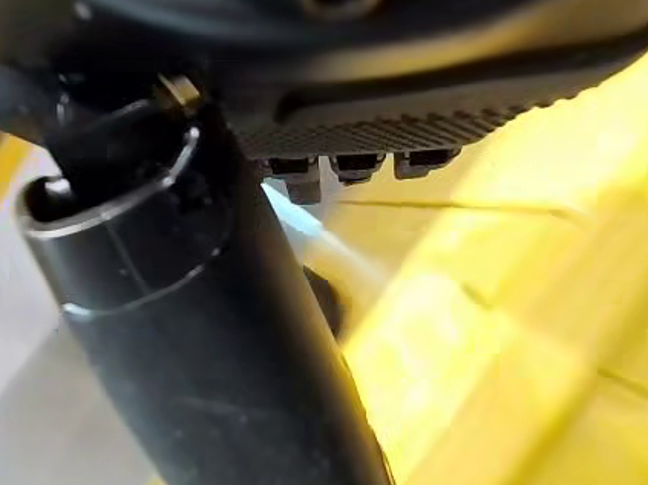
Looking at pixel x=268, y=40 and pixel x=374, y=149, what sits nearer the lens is pixel x=268, y=40.
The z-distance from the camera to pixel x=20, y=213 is 5.8 centimeters.
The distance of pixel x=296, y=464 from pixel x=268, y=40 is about 6.1 centimeters.
